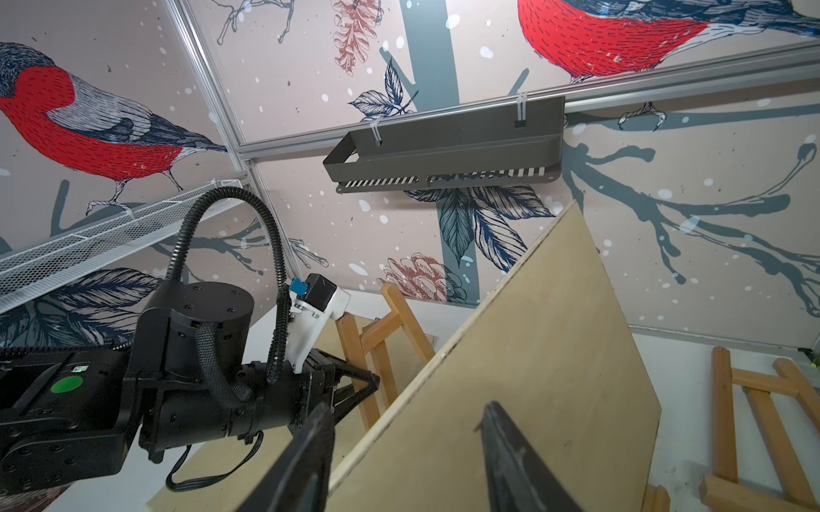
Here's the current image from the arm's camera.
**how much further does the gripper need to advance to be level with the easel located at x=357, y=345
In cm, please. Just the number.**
18.5

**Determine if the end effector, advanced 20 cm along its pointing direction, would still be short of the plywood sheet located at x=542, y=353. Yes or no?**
no

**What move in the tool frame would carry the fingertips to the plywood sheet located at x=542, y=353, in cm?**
right: 11.8, down: 10.1 and forward: 13.0

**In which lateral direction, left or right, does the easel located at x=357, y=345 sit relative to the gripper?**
left

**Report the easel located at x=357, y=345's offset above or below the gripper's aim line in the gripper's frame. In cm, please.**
down: 14.6

